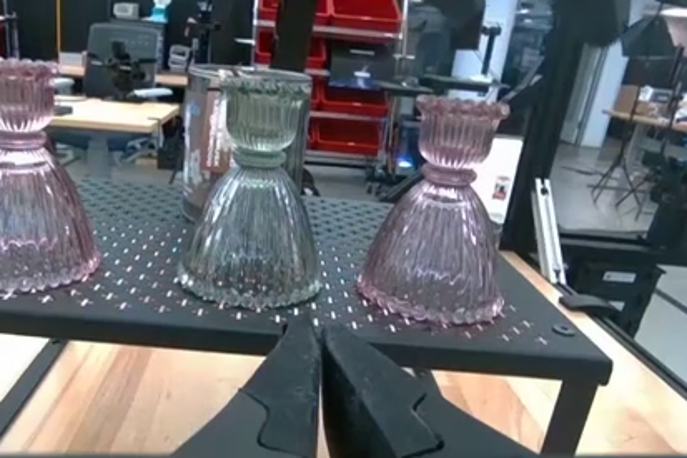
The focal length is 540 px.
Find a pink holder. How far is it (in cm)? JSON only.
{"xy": [15, 179], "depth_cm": 22.2}
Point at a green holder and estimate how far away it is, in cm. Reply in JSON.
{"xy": [253, 195], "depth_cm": 23.2}
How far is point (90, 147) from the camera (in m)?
2.29
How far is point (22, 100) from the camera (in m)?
0.22
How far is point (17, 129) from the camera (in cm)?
22.2
